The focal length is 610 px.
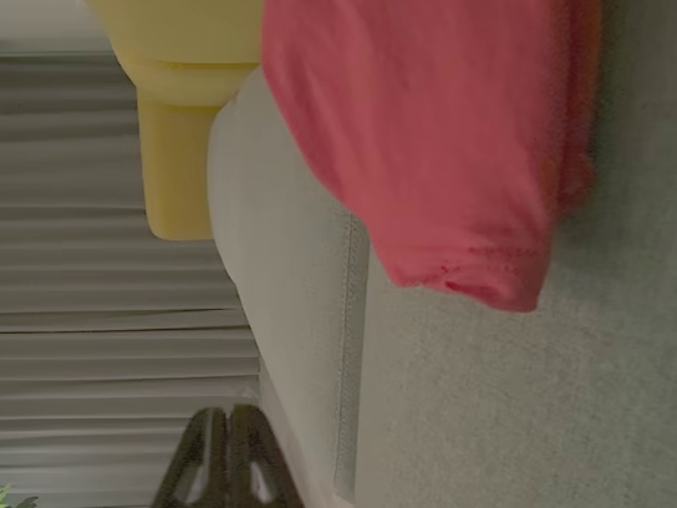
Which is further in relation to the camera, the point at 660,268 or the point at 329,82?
the point at 329,82

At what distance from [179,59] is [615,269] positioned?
4.642 ft

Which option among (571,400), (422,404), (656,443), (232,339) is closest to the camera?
(656,443)

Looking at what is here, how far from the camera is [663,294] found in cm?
15.9

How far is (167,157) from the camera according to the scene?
2.781 metres

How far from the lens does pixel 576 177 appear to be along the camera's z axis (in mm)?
177

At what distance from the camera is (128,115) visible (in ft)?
11.344

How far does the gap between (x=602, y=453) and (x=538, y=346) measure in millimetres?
40

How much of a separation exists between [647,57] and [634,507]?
0.110 meters

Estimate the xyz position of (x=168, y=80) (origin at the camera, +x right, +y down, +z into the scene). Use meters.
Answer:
(-0.471, -0.477, 1.759)

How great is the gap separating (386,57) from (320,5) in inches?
1.56

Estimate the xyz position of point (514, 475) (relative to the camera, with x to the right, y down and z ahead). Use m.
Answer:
(0.059, 0.073, 0.207)

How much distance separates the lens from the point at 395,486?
31.6cm

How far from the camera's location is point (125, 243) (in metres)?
3.553

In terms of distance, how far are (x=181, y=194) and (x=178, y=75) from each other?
127.3 cm

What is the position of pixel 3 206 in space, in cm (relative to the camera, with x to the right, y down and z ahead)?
(-190.7, -30.2, 335.8)

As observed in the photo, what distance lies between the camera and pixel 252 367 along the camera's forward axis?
12.534 feet

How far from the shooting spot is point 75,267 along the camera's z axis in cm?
350.3

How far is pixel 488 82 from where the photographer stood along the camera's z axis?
0.589 feet

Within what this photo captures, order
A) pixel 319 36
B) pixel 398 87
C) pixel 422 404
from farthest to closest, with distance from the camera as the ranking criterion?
pixel 422 404 → pixel 319 36 → pixel 398 87

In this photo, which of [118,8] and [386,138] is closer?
[386,138]

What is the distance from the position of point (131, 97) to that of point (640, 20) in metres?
3.577

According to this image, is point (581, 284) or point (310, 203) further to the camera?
point (310, 203)
